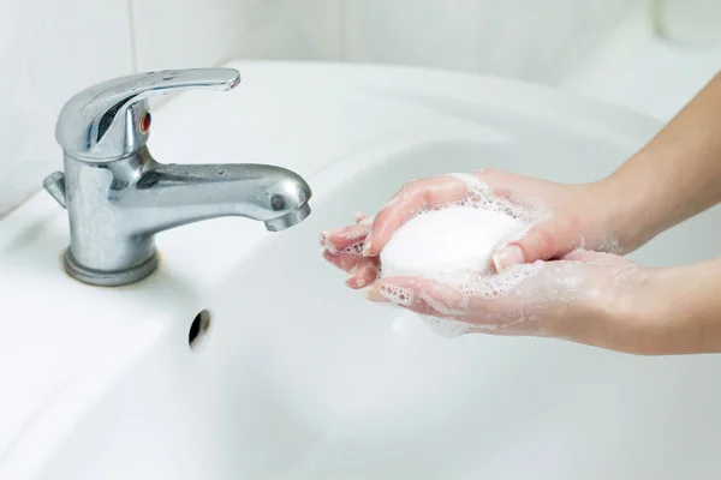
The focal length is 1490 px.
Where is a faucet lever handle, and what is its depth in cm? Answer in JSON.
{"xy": [125, 112], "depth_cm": 81.8}
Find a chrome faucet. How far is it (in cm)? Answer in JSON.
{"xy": [146, 184], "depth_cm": 84.3}
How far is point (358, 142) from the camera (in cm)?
106.1
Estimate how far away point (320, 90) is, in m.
1.13
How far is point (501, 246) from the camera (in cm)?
85.1
